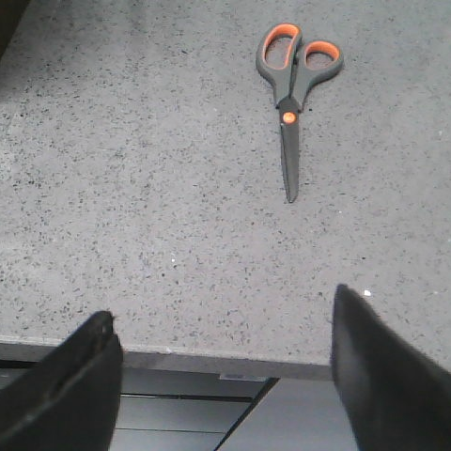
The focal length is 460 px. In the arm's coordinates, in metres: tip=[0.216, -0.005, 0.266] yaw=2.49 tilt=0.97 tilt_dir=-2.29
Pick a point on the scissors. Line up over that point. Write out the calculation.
Scissors: at (292, 80)
Spot straight below the gripper: (203, 446)
Gap right in the image ≈ 0.075 m
Gap up in the image ≈ 0.289 m
Image right, in the arm's axes = (cos(yaw), sin(yaw)) = (cos(2.49), sin(2.49)) = (-0.795, 0.606)
Image up, in the arm's axes = (-sin(yaw), cos(yaw)) = (-0.606, -0.795)
Move = gap right × image right + gap up × image up = 0.075 × (-0.795, 0.606) + 0.289 × (-0.606, -0.795) = (-0.235, -0.184) m
Target = tip + move = (0.216, -0.005) + (-0.235, -0.184) = (-0.019, -0.189) m
Distance to move = √((-0.235)² + (-0.184)²) = 0.298 m
Lined up already (within 0.02 m)? 0.298 ≥ 0.02, so no
